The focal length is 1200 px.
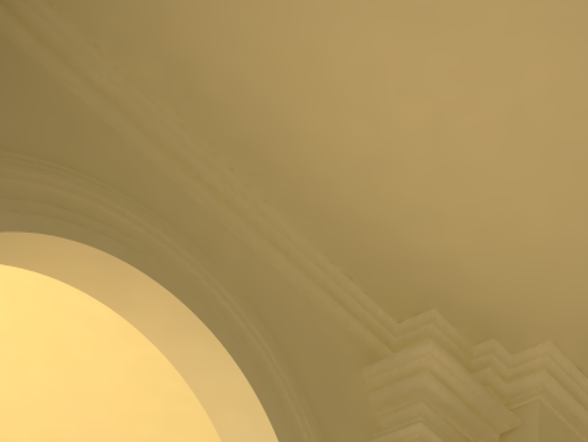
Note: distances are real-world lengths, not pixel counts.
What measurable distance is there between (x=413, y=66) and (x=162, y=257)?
1.64 meters

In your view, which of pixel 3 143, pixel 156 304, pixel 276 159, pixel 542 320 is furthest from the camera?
pixel 542 320

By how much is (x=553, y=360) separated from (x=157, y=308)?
273cm

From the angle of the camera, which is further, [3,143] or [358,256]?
[358,256]

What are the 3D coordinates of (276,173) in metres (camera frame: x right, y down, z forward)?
(-0.09, -0.26, 7.01)

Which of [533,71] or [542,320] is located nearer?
[533,71]

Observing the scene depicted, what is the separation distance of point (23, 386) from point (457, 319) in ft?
11.2

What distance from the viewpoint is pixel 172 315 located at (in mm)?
6441

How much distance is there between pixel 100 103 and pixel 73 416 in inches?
137

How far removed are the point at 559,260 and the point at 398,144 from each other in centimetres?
127

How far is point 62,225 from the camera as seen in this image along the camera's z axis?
595 centimetres

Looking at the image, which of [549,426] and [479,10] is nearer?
[479,10]

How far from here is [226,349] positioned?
6465 millimetres

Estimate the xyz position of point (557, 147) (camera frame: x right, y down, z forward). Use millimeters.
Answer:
(1427, -402, 6533)

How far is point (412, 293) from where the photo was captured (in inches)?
297

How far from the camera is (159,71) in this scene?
6.65 m

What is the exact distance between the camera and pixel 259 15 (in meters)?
6.29

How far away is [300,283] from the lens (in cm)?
731

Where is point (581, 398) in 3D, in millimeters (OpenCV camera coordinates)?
(1923, 1171, 7823)

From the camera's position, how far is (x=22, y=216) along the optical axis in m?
5.79

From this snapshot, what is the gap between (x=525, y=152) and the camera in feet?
21.6

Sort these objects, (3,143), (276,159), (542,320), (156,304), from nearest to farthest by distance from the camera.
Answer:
1. (3,143)
2. (156,304)
3. (276,159)
4. (542,320)

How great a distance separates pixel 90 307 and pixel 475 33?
137 inches
